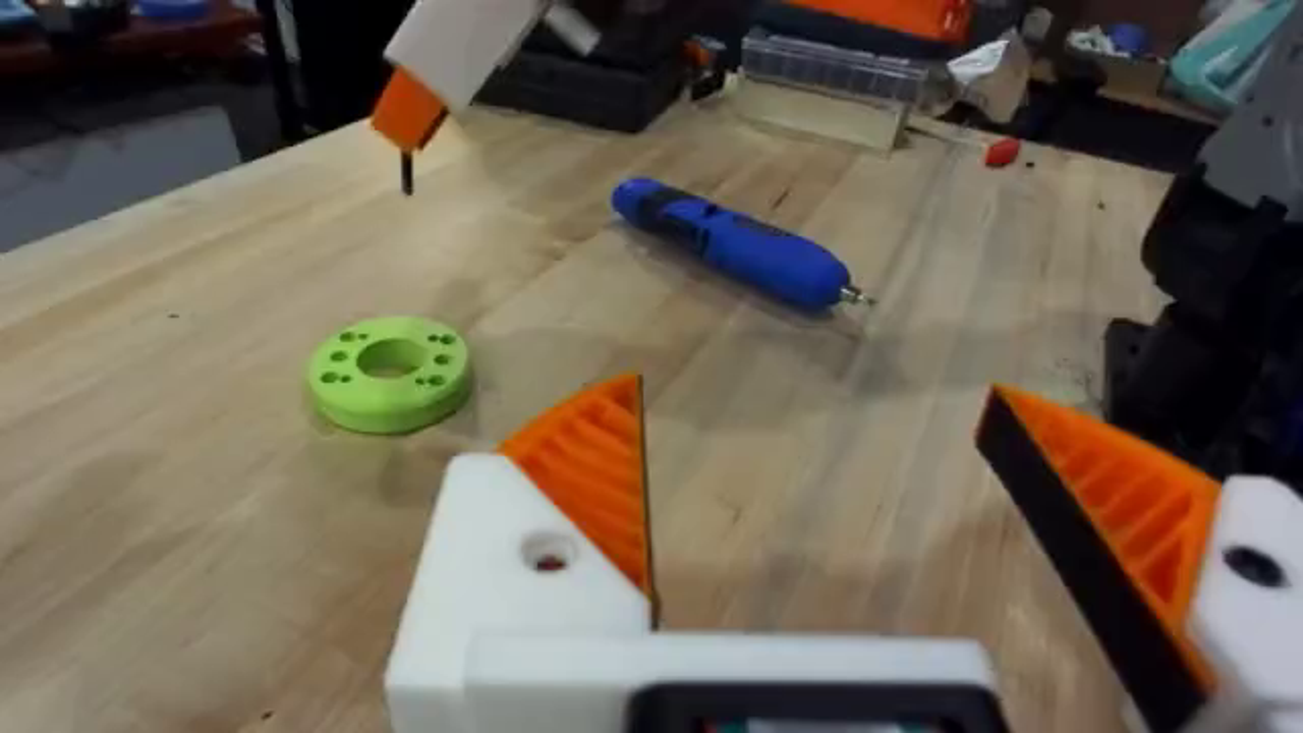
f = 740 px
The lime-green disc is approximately 8.7 cm in width.
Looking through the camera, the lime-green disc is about 44.4 cm away.
